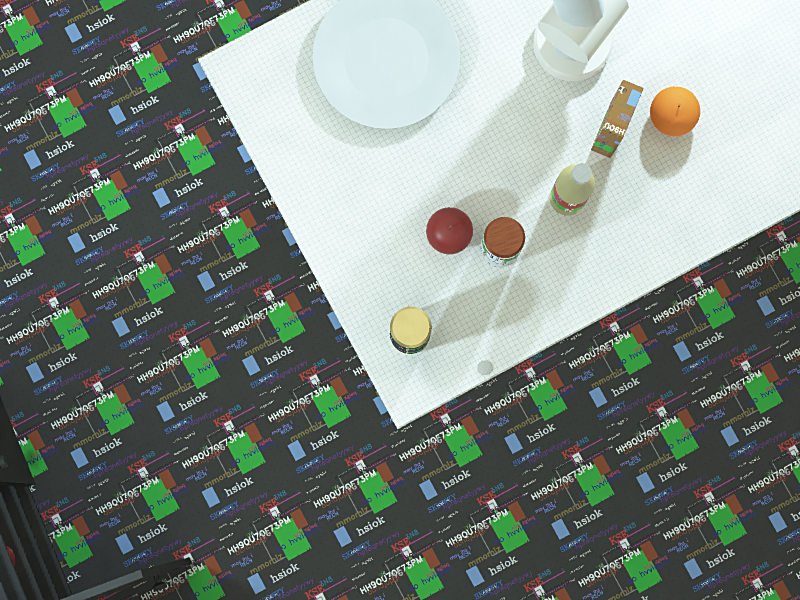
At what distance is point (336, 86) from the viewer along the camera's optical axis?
3.094 m

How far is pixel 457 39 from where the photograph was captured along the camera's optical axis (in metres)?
3.093

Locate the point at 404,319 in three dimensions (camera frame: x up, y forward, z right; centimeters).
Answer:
(-3.1, 294.4, 0.7)

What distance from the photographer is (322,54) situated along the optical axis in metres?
3.095

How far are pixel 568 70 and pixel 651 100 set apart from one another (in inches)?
5.95

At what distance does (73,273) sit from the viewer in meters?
3.922

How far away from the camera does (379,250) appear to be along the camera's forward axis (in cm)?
307.8

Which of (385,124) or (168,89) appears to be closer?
(385,124)

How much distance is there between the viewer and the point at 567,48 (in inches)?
116.19

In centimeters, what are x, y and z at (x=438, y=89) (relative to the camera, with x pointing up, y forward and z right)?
(34.8, 309.2, 6.4)

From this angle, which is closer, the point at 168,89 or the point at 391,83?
the point at 391,83

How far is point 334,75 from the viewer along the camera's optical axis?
10.167 feet

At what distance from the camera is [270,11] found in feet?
13.080

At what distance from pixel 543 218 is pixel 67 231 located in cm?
126.0

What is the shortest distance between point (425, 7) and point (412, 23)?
0.035 m
